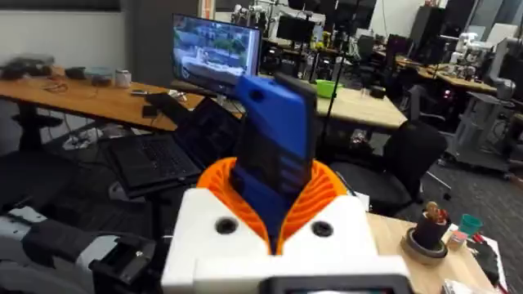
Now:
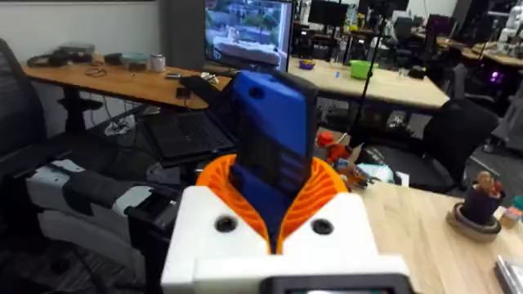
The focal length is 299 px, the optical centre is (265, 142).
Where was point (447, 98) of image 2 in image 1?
[404, 118]
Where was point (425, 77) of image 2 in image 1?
[385, 97]
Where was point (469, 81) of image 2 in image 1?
[424, 99]
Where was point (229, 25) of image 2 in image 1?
[198, 46]
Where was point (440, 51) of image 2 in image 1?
[398, 69]
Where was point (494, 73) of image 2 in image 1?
[447, 91]
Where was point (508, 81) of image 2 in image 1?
[458, 99]
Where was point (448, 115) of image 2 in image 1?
[405, 135]
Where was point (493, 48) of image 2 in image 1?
[445, 69]
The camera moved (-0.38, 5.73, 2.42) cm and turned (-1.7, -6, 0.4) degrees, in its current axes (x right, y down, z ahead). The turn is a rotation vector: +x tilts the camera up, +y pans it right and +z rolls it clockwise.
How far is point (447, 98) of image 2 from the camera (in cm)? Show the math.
In image 1: (404, 118)
Lens distortion: small
Without the rotation = (404, 118) rotated by (1.7, 6, -0.4) degrees = (444, 106)
Shift in y = 106 − 98 = 8 px, too small to triangulate
Estimated depth ≈ 213.5 cm
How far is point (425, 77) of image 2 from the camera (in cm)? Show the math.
In image 1: (385, 97)
Lens distortion: small
Without the rotation = (385, 97) rotated by (1.7, 6, -0.4) degrees = (423, 84)
Shift in y = 84 − 77 = 7 px, too small to triangulate
Estimated depth ≈ 258.8 cm
